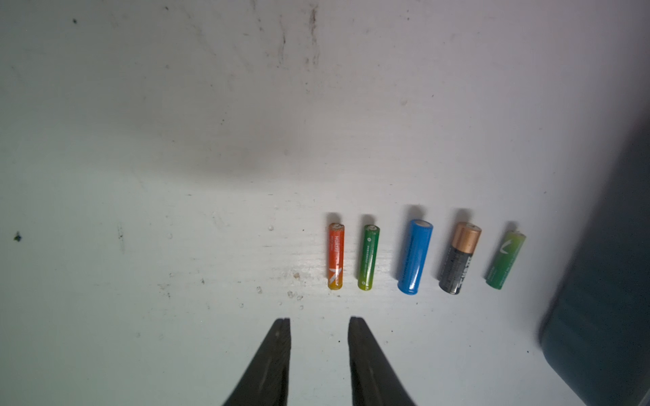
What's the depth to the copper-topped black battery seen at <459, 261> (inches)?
The copper-topped black battery seen at <459, 261> lies at roughly 6.1 inches from the camera.
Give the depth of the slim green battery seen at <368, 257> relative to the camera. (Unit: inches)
In this image, the depth of the slim green battery seen at <368, 257> is roughly 5.9 inches.
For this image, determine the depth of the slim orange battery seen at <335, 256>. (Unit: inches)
The camera is separated from the slim orange battery seen at <335, 256> by 5.7 inches.
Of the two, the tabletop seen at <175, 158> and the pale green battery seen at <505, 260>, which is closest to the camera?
For the tabletop seen at <175, 158> versus the pale green battery seen at <505, 260>, closer to the camera is the tabletop.
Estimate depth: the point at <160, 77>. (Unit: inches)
Measured from the camera, the point at <160, 77> is 4.5 inches away.
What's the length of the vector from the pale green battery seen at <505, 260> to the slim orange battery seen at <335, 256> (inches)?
The real-world distance between the pale green battery seen at <505, 260> and the slim orange battery seen at <335, 256> is approximately 5.0 inches.
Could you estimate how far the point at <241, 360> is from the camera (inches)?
The point at <241, 360> appears at a camera distance of 6.9 inches.
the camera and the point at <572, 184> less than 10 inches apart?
yes
